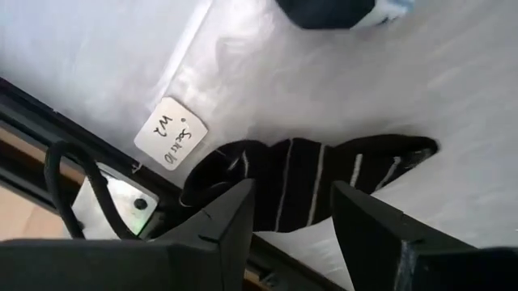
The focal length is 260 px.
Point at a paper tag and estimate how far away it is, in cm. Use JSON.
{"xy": [169, 132], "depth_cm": 17.5}
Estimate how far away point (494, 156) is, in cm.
16.2
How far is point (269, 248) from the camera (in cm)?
21.1
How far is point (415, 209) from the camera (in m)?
0.184
